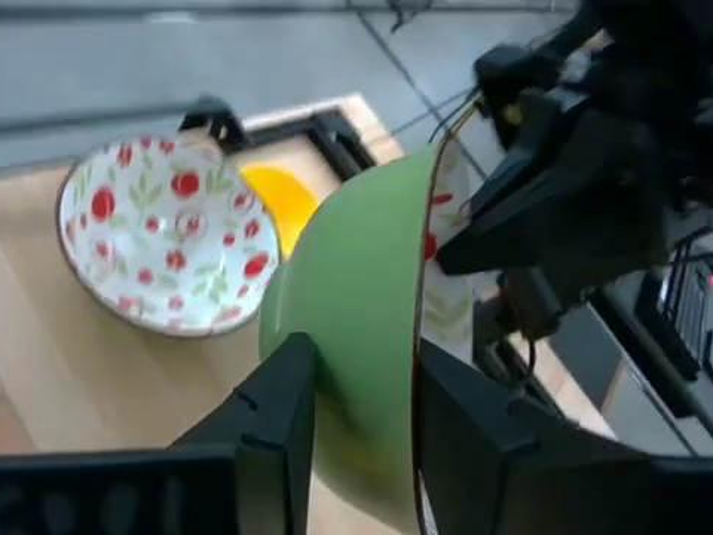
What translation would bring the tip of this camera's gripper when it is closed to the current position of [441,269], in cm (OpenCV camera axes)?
(3.0, -1.9, 7.9)

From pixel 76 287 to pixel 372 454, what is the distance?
0.23 meters

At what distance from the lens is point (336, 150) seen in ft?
2.27

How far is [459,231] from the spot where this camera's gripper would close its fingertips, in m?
0.09

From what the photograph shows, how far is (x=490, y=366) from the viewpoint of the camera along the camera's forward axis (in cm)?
65.9

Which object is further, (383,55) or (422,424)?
(383,55)

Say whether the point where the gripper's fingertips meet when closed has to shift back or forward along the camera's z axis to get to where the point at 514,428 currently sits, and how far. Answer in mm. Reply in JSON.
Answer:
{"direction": "back", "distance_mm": 43}

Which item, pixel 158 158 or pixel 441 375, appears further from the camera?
pixel 158 158

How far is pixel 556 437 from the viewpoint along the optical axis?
65 millimetres

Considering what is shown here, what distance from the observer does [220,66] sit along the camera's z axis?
192.8cm

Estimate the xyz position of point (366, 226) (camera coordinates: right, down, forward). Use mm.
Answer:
(2, -9, 104)

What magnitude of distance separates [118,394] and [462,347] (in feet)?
0.58

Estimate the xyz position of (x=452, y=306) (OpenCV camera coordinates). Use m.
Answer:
(0.037, 0.015, 0.191)

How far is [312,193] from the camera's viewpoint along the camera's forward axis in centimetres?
63.2

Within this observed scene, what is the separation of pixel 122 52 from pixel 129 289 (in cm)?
174.7

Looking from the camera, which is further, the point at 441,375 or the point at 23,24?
the point at 23,24

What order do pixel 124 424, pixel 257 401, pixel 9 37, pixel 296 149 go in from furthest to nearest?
pixel 9 37, pixel 296 149, pixel 124 424, pixel 257 401

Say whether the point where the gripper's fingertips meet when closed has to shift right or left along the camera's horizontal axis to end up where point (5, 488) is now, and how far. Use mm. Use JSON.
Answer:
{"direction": "left", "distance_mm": 28}

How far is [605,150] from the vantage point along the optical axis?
0.17 metres

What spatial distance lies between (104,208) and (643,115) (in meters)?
0.25

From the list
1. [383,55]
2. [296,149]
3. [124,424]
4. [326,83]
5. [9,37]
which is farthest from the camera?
[383,55]

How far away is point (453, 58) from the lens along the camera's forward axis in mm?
3284

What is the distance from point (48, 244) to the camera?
255 mm

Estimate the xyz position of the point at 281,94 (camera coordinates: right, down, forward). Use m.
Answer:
(-0.330, -0.754, 2.082)

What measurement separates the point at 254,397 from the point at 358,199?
0.05m

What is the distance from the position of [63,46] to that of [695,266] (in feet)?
6.27

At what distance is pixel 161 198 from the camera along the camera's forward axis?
0.28 metres
